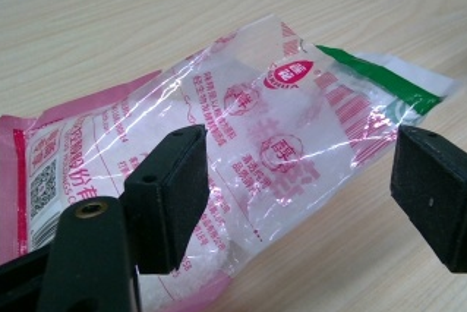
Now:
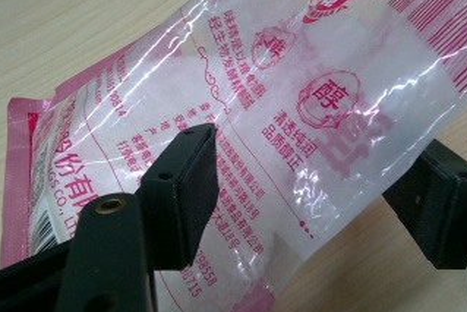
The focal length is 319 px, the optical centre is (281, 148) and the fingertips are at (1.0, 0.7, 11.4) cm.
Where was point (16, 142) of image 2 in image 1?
[6, 155]
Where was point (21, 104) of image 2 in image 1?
[8, 121]
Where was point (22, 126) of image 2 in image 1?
[8, 140]
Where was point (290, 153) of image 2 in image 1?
[251, 184]
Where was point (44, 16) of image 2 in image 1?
[22, 38]
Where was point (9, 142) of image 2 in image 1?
out of view
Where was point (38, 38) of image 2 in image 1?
[15, 58]
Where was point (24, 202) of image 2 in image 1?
[15, 207]
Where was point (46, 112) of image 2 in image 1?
[34, 130]
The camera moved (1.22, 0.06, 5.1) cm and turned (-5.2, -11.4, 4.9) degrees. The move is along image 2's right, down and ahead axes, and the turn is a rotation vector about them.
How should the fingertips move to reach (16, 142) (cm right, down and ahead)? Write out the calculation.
Match in image 1: (6, 155)
Lens distortion: small
Corrected for the turn = (6, 155) rotated by (5.2, 11.4, -4.9) degrees = (102, 145)
Shift in x = 102 - 16 = 86 px
Pixels from centre = 102 - 281 = -179 px
Depth = (focal length * move right - pixels from centre * move ahead) / shift = (319 * 1.22 - (-179) * 5.1) / 86 = (389.18 - (-912.9)) / 86 = 1302.08 / 86 = 15.1 cm
Right of the camera: about -12.7 cm
Down from the camera: about -0.3 cm
Offset = (right, down, depth) - fingertips = (-12.7, -0.3, 15.1) - (1.0, 0.7, 11.4) = (-13.7, -1.0, 3.7) cm
Between the fingers? no
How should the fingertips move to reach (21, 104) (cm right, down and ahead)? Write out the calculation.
Match in image 1: (8, 121)
Lens distortion: small
Corrected for the turn = (8, 121) rotated by (5.2, 11.4, -4.9) degrees = (99, 115)
Shift in x = 99 - 21 = 78 px
Pixels from centre = 99 - 281 = -182 px
Depth = (focal length * move right - pixels from centre * move ahead) / shift = (319 * 1.22 - (-182) * 5.1) / 78 = (389.18 - (-928.2)) / 78 = 1317.38 / 78 = 16.9 cm
Right of the camera = (x - centre x) * depth / focal length = (21 - 281) * 16.9 / 319 = -13.8 cm
Down from the camera = (y - centre y) * depth / focal length = (104 - 148) * 16.9 / 319 = -2.3 cm
Offset = (right, down, depth) - fingertips = (-13.8, -2.3, 16.9) - (1.0, 0.7, 11.4) = (-14.8, -3.0, 5.5) cm
Between the fingers? no
